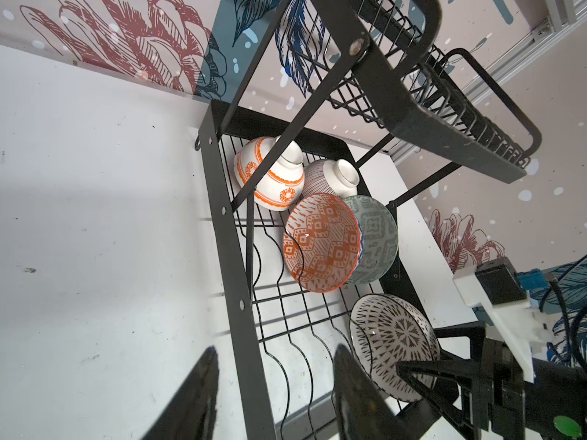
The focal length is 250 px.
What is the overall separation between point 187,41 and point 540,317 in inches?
20.57

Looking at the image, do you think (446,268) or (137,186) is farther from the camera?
(446,268)

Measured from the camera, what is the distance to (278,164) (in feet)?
1.072

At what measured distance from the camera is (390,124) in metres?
0.134

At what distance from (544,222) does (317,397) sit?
2.074 ft

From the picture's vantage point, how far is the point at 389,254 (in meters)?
0.329

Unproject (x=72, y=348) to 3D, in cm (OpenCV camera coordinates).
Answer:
(-18.0, 9.7, 18.9)

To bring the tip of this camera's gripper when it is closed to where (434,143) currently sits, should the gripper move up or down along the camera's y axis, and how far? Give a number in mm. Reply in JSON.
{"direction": "up", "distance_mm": 93}

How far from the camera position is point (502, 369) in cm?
23.9

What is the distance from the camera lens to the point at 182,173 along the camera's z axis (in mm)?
322

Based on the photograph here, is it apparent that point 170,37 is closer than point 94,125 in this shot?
No

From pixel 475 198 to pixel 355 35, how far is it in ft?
2.293

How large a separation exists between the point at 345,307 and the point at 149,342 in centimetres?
26.6

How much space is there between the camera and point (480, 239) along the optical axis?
68.1 centimetres

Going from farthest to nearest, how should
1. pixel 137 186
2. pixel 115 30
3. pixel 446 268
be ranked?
pixel 446 268 > pixel 115 30 > pixel 137 186

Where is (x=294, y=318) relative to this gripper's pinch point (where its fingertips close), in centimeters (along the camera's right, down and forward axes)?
(0.8, 6.9, 22.9)

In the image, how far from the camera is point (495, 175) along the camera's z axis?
10.04 inches

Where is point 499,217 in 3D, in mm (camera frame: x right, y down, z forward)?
(505, -6, 650)

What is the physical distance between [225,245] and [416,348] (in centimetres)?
26.7

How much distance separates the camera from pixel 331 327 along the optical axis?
1.155 ft

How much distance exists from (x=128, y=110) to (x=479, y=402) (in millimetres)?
486

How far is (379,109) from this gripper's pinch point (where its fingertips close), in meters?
0.126

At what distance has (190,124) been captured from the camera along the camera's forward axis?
1.206 ft

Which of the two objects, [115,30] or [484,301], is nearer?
[484,301]

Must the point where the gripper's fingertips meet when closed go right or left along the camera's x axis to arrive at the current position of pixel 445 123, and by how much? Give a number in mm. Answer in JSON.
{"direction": "right", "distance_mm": 94}

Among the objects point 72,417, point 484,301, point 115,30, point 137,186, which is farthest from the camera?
point 115,30

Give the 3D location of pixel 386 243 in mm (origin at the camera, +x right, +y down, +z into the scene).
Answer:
(118, 28, 331)
